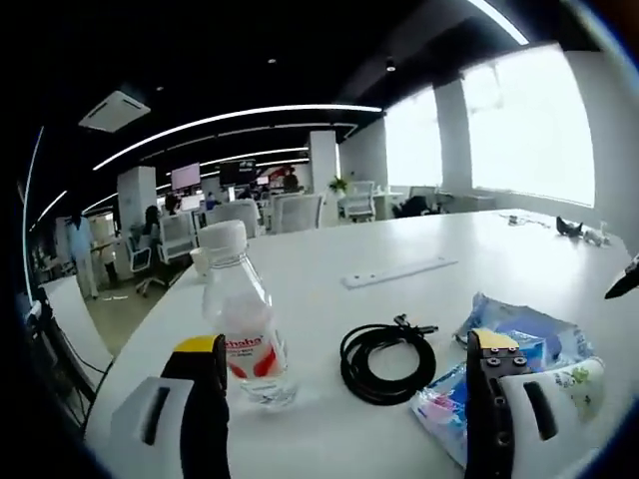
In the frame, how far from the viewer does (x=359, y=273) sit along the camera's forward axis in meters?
0.465

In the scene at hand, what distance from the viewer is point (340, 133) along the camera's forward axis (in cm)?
570.1

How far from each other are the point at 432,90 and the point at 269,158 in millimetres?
4427

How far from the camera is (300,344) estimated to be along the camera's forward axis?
0.256 metres

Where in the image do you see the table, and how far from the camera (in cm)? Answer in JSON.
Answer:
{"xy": [399, 259], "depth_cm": 52.3}

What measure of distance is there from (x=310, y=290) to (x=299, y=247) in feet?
1.038

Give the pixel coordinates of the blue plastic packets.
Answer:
[533,322]

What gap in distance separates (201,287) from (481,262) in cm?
69.5

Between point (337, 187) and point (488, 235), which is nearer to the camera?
point (488, 235)

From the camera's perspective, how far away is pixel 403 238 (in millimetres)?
717

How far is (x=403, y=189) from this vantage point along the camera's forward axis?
12.426 ft

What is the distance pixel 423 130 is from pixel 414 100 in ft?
2.297

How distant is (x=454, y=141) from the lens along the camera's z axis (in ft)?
8.172

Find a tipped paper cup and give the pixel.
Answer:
(574, 384)

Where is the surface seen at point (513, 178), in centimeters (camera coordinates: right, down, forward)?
(200.0, -78.7, 173.6)

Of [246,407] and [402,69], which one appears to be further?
[402,69]

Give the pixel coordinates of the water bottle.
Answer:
(243, 317)

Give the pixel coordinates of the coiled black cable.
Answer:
[387, 357]

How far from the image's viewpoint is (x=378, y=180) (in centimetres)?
477.3

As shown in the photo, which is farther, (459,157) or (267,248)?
(459,157)

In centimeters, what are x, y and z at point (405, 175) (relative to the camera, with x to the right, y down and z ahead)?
(127.5, -138.4, 382.3)

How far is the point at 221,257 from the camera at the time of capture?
11.5 centimetres
